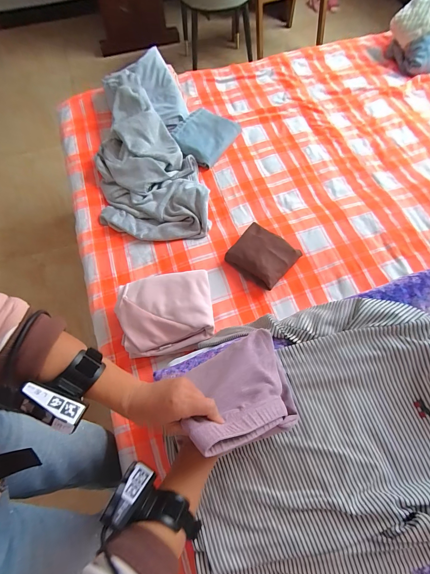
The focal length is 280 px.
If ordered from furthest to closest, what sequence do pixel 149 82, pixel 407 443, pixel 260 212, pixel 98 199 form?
1. pixel 149 82
2. pixel 98 199
3. pixel 260 212
4. pixel 407 443

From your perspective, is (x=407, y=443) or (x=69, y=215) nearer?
(x=407, y=443)

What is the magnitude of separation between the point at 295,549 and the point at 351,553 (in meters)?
0.079

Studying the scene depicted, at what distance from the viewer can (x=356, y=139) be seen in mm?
1111

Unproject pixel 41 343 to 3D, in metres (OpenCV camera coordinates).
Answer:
(-0.191, 0.068, 0.322)

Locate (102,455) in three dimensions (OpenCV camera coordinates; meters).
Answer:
(-0.277, 0.427, 0.665)

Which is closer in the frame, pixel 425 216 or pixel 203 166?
pixel 425 216

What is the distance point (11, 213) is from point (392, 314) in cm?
220.5

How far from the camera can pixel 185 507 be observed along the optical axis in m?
0.298

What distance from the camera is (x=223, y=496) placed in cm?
41.0

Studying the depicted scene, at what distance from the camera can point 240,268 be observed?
81.7 cm

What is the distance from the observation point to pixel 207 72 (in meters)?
1.377

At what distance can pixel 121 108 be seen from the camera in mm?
1211

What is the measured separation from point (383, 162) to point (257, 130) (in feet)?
1.567

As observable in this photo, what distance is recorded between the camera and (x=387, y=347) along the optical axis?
17.35 inches

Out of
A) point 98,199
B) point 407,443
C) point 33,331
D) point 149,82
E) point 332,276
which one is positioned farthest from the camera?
point 149,82

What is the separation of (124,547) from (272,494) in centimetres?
23.8

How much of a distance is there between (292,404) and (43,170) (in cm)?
205.2

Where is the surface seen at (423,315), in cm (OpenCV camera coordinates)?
(35.1, 5.4, 45.2)

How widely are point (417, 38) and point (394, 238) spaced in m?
0.947

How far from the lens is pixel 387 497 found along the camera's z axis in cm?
35.6

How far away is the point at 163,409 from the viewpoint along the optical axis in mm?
319
